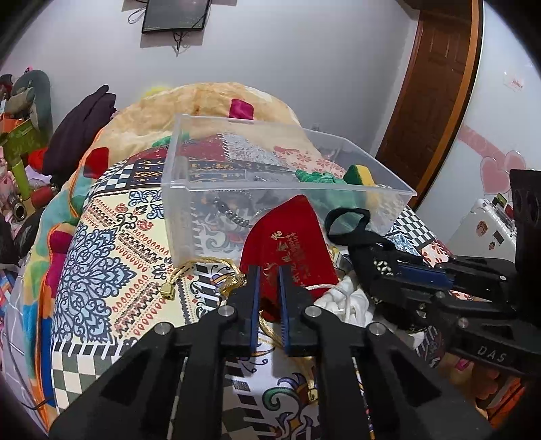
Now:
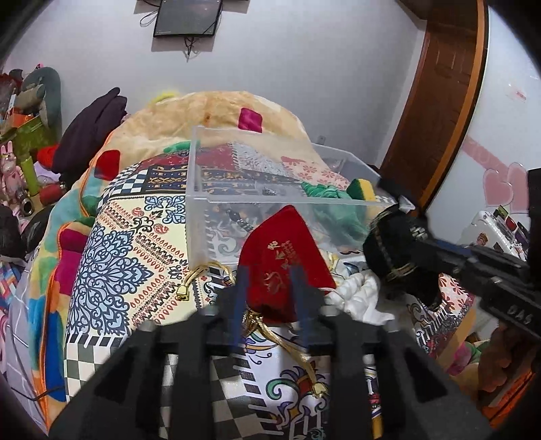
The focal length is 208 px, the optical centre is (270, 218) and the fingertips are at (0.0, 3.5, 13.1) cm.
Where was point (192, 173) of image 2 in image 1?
[171, 161]
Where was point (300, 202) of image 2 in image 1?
[293, 188]
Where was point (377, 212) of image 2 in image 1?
[376, 198]
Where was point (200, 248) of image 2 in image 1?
[185, 244]
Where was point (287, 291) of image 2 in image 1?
[277, 289]
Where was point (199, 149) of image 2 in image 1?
[188, 141]
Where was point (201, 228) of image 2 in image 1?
[187, 222]
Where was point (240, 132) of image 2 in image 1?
[230, 121]
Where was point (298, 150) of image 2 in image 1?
[291, 138]
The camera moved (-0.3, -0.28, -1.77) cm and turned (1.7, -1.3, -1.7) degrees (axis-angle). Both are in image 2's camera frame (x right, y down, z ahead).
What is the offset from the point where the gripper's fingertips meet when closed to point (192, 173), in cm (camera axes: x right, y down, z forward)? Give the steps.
In image 1: (171, 161)
Lens distortion: too large to triangulate
Depth ≈ 13.8 cm
Right of the camera ≈ -5.6 cm
Down from the camera ≈ -3.2 cm
From the fingertips = (right, down, depth) - fingertips = (-5.6, -3.2, 13.8) - (0.0, 3.5, 13.1) = (-5.6, -6.7, 0.7) cm
Between the fingers? no
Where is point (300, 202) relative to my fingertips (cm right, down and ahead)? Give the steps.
In image 1: (293, 188)
Lens distortion: small
Corrected for the turn = (293, 188) rotated by (-1.7, 1.3, 1.7) degrees = (298, 195)
Shift in y = 195 - 202 = -7 px, too small to triangulate
Depth ≈ 15.0 cm
Right of the camera = (x - centre x) × depth / focal length = (300 - 270) × 15.0 / 208 = 2.2 cm
Down from the camera = (y - centre y) × depth / focal length = (202 - 218) × 15.0 / 208 = -1.2 cm
From the fingertips = (right, down, depth) - fingertips = (2.2, -1.2, 15.0) - (0.0, 3.5, 13.1) = (2.2, -4.7, 1.9) cm
Between the fingers? no
